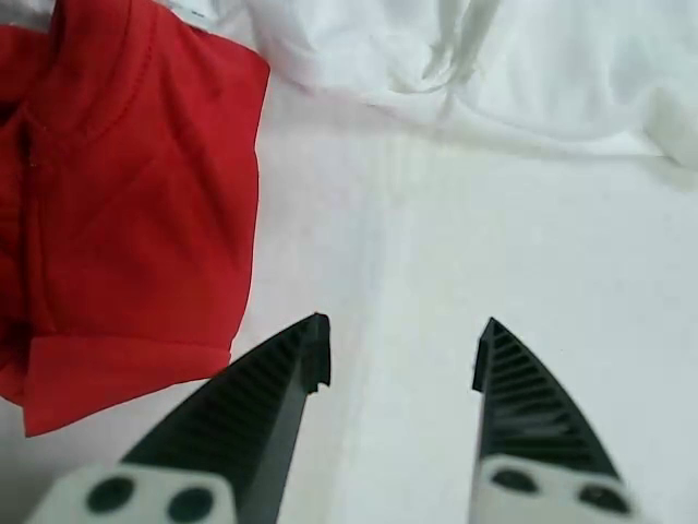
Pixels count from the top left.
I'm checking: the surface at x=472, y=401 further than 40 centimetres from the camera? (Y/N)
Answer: N
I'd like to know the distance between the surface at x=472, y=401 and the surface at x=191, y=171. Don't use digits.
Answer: fifteen centimetres
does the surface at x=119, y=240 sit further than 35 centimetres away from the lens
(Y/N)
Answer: N
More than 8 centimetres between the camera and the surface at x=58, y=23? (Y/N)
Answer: Y
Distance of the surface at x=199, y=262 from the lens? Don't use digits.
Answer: seventeen centimetres
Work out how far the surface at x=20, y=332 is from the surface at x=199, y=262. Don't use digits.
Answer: six centimetres
